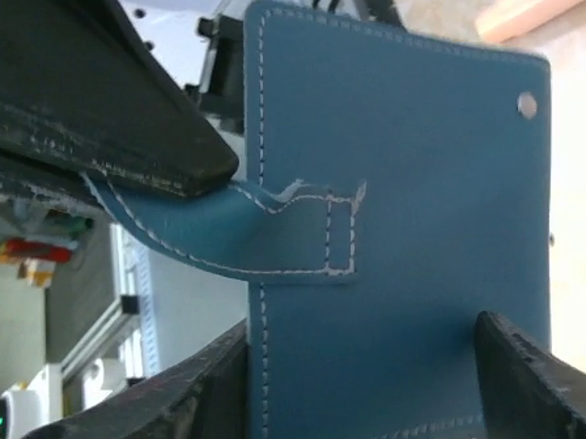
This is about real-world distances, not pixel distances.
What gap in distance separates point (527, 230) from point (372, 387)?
2.28 inches

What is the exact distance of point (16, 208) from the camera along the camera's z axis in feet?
11.911

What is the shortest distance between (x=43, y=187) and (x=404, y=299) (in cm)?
7.6

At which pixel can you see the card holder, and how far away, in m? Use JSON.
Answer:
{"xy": [412, 162], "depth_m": 0.129}

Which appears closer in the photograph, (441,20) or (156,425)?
(156,425)

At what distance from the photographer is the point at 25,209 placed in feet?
12.023

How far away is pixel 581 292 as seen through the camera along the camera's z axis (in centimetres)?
31.4

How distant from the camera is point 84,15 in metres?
0.111

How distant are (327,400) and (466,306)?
0.137ft

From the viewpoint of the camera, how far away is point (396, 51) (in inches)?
4.98

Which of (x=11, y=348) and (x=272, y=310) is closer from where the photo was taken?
(x=272, y=310)

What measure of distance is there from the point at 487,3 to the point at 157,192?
383mm

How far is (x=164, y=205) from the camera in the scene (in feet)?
0.334

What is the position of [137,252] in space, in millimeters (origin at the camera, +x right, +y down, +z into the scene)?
(-217, 49, 861)

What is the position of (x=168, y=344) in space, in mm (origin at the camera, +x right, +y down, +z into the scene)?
(-153, 158, 741)

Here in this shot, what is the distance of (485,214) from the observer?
0.136 meters

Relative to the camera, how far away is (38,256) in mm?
3919

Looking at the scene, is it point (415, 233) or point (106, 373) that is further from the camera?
point (106, 373)
